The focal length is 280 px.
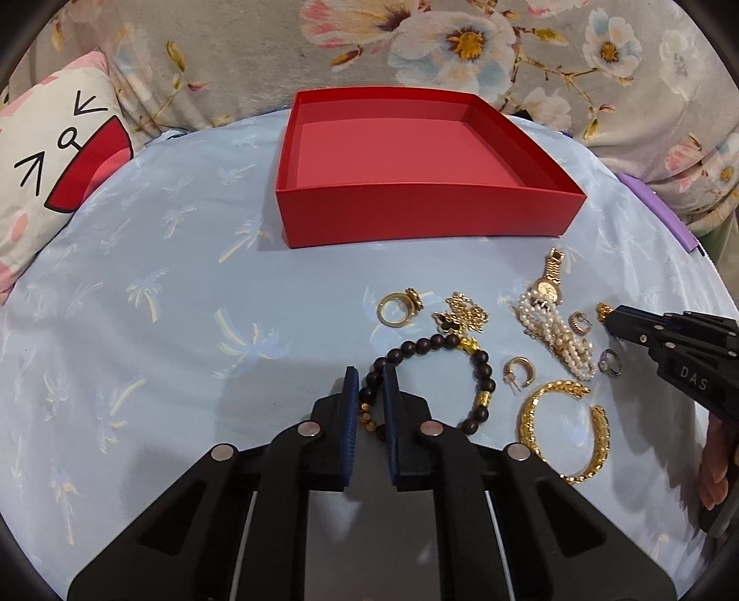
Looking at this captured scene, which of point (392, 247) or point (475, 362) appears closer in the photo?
point (475, 362)

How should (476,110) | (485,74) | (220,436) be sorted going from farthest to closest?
(485,74) > (476,110) > (220,436)

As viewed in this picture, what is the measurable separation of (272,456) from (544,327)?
0.508 feet

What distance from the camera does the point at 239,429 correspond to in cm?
11.0

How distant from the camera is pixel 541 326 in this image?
0.148 m

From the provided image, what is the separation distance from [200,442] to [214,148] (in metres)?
0.354

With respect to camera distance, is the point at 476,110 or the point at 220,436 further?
the point at 476,110

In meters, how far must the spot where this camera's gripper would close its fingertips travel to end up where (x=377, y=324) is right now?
0.031

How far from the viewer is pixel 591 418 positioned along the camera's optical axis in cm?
11.4

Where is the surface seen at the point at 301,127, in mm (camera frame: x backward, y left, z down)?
(-295, 83, -211)

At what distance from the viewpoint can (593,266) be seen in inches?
7.80

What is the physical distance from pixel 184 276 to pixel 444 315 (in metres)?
0.174

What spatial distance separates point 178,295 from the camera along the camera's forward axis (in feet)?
0.519

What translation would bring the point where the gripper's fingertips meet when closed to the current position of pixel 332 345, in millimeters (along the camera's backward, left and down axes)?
(-12, 19, -12)

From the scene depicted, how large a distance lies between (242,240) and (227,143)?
22.3cm

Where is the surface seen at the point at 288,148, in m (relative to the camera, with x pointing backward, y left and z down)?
(-0.197, 0.065, -0.121)

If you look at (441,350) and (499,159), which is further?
(499,159)

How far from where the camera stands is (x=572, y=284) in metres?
0.181

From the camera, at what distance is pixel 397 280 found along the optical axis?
0.173 metres

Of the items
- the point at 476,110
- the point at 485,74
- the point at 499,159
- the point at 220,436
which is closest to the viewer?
the point at 220,436

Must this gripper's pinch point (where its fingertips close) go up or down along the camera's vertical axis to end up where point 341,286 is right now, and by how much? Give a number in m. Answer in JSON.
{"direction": "up", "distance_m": 0.043}

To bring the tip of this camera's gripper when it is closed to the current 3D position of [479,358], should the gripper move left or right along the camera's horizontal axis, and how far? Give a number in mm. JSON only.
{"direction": "right", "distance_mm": 57}

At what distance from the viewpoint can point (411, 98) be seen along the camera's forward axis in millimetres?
304

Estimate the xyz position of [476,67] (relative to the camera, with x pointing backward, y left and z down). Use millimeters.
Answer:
(-340, -184, -401)

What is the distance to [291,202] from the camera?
15.7 centimetres

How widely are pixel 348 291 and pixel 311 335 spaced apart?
0.036m
